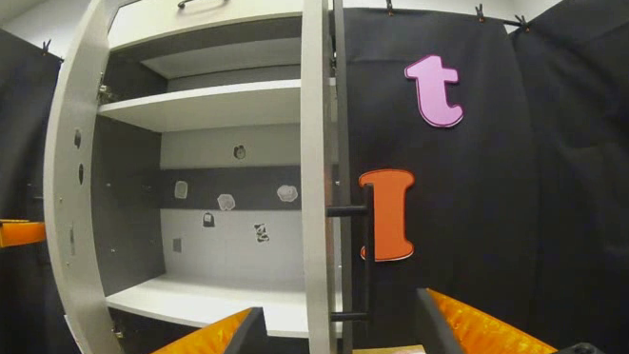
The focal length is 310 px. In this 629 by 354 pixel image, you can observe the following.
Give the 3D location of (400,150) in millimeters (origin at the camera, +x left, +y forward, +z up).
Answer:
(-141, 487, 49)

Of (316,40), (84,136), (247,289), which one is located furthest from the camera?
(247,289)

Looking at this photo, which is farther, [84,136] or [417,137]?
[417,137]

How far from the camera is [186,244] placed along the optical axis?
1.417ft

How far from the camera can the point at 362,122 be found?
0.49 m

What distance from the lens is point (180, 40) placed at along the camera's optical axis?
308mm

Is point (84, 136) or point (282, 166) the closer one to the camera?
point (84, 136)

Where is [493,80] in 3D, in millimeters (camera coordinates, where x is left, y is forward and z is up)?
(-344, 491, 215)

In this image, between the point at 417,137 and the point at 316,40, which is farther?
the point at 417,137

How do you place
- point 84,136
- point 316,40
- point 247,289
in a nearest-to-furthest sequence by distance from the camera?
1. point 316,40
2. point 84,136
3. point 247,289

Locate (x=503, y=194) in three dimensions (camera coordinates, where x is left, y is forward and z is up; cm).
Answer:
(-34.1, 47.5, -3.6)

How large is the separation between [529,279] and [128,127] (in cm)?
75.3

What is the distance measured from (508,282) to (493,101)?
39.4cm

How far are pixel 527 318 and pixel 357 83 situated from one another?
0.64 m

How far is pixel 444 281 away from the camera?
1.544 feet

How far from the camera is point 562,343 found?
1.180ft

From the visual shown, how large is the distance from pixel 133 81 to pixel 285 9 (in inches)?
9.54

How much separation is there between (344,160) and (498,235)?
0.39m

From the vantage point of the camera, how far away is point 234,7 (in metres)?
0.28

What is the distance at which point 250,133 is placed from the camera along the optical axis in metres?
0.43

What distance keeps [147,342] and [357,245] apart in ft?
1.23

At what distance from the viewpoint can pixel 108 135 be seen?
32.3 centimetres

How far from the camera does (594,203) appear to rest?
358mm
